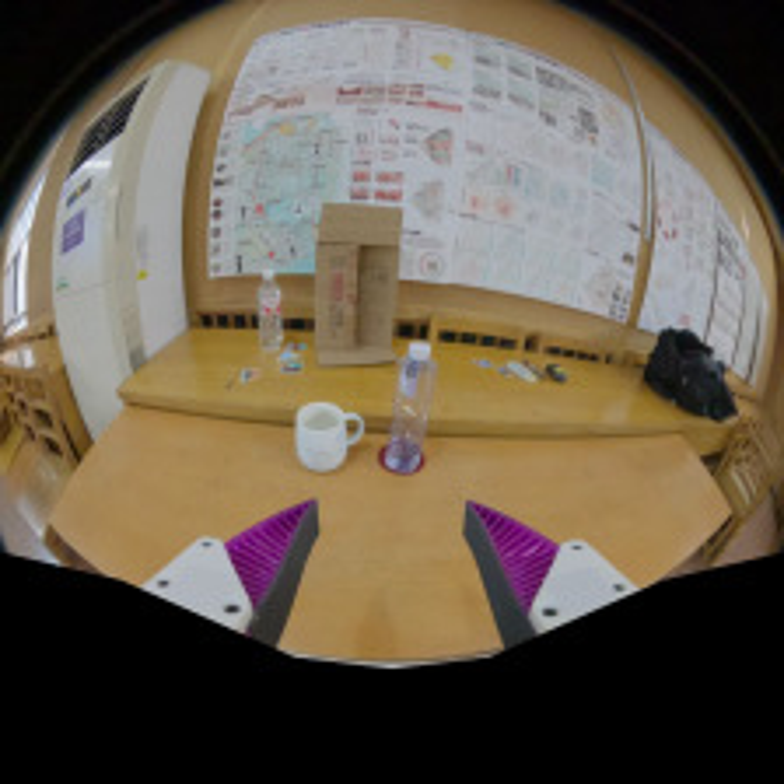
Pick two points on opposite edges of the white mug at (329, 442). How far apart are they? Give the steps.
Actual size ≈ 11.7 cm
Opposite edges: (329, 404), (329, 470)
Apparent size = 470 − 404 = 66 px
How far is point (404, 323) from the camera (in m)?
1.043
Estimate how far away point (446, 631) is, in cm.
29.0
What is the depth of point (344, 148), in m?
0.718
